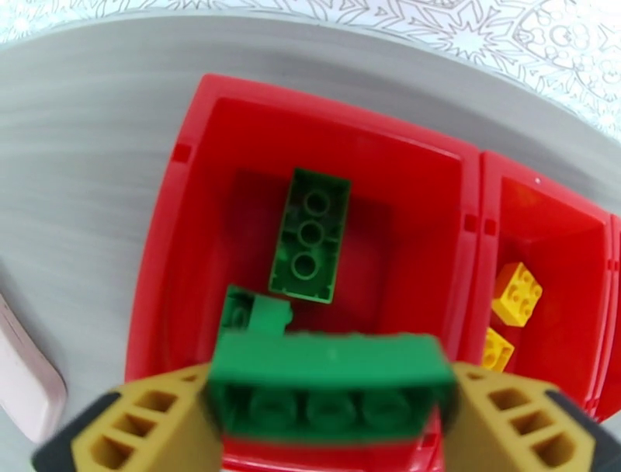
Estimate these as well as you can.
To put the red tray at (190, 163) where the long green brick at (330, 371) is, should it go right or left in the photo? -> Right.
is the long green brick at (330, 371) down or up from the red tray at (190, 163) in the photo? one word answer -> Down.
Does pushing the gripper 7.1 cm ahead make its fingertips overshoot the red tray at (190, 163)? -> Yes.
